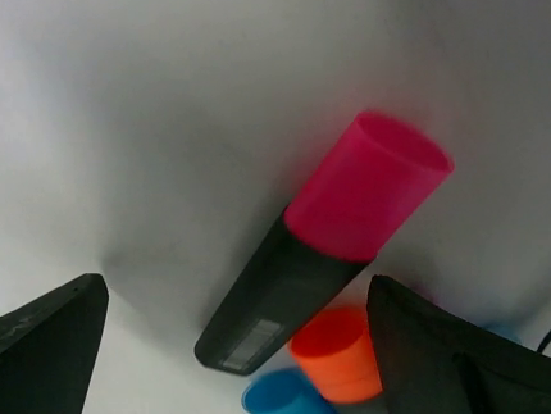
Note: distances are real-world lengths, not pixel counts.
[INFO] Euclidean point (496, 355)–point (486, 110): 0.057 meters.
[INFO] camera range to point (486, 110): 0.115 meters.
[INFO] camera proximity point (44, 36) vs point (474, 222): Point (44, 36).
[INFO] point (74, 367) camera range: 0.121 meters.
[INFO] nearer of point (496, 355) and point (323, 245): Point (496, 355).
[INFO] depth reading for point (58, 85): 0.111 meters.
